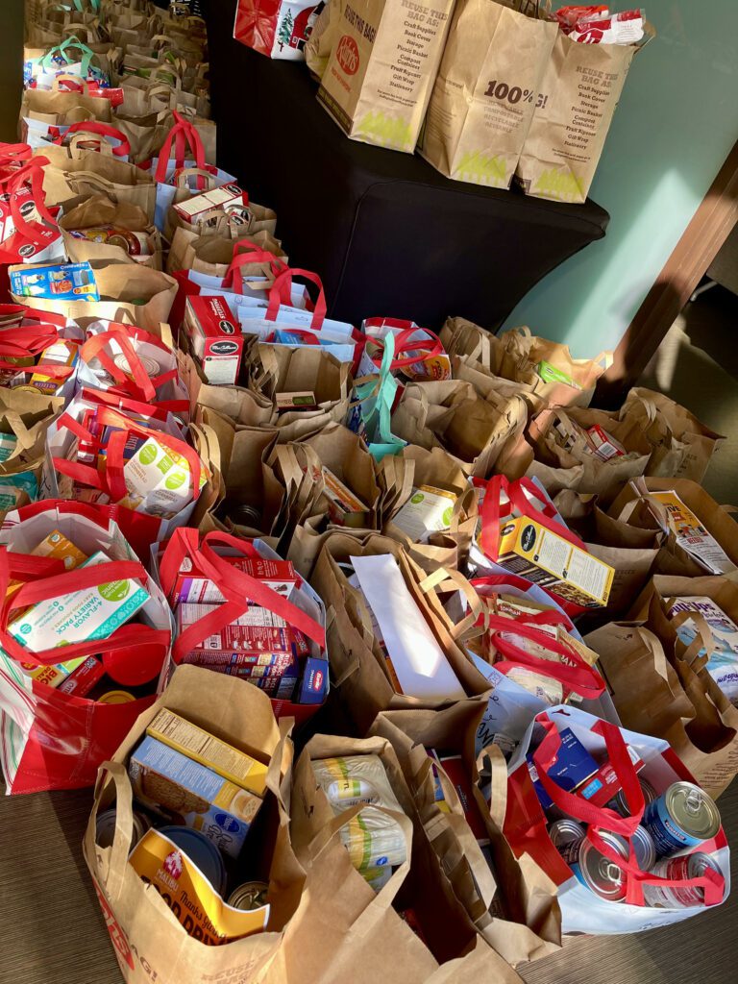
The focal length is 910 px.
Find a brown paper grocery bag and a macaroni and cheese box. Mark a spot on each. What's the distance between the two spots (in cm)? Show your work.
Brown paper grocery bag: at (455, 845), depth ~ 109.3 cm
Macaroni and cheese box: at (193, 794), depth ~ 110.0 cm
Offset across the image ~ 32.1 cm
Depth offset = 110.0 - 109.3 = 0.7 cm
Distance = sqrt(offset across the image**2 + depth offset**2) = sqrt(32.1**2 + 0.7**2) = 32.1 cm
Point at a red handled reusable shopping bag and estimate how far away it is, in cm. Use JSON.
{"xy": [602, 823], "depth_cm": 121.7}
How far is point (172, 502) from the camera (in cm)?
142.6
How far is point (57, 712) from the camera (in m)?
1.127
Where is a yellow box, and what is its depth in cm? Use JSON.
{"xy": [209, 750], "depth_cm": 112.9}
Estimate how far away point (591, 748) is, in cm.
134.7
